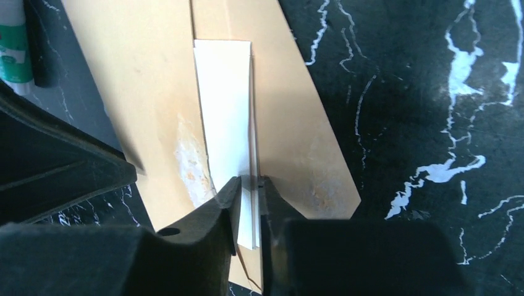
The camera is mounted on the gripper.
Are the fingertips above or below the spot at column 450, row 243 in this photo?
In the photo, the fingertips are above the spot at column 450, row 243.
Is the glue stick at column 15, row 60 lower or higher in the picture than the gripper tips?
In the picture, the glue stick at column 15, row 60 appears higher than the gripper tips.
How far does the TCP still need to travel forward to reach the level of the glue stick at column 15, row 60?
Roughly 8.9 centimeters.
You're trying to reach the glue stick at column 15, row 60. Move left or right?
Left, judging by the image.
